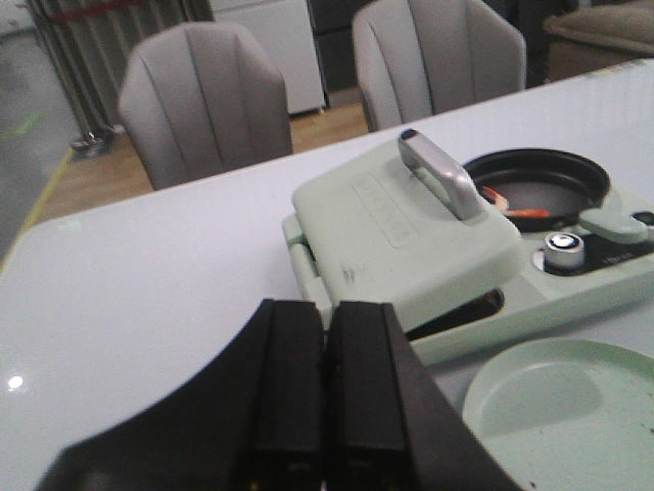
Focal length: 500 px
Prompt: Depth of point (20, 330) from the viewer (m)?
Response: approximately 0.633m

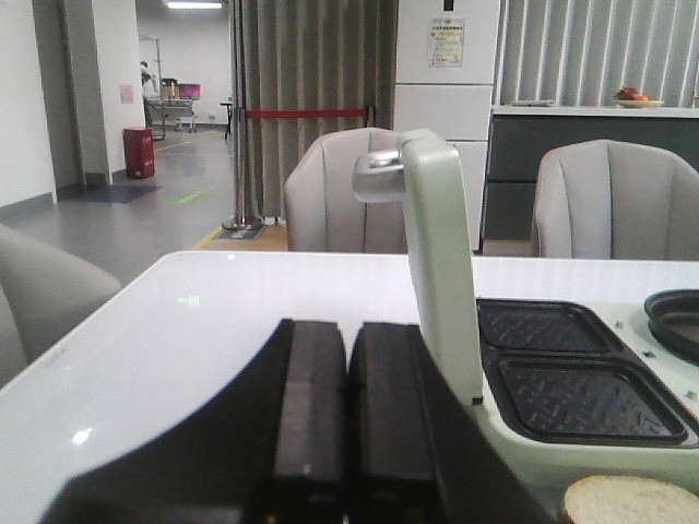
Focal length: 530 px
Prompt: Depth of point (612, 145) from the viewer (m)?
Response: approximately 1.420m

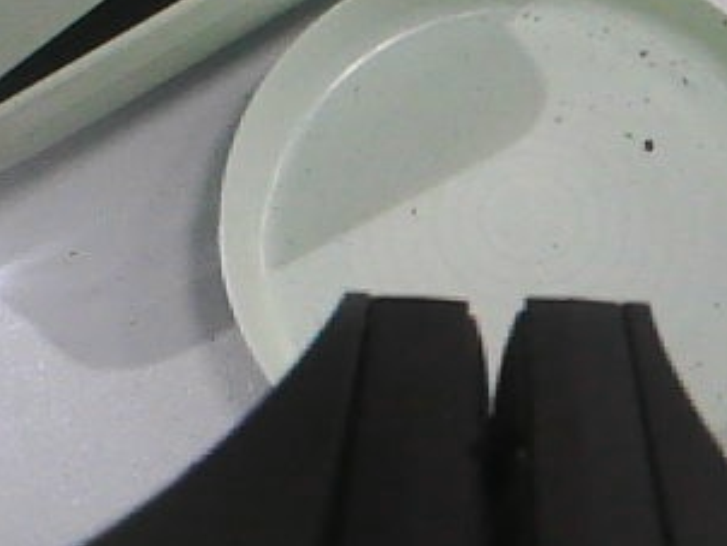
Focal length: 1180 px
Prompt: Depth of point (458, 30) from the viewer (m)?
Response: approximately 0.391m

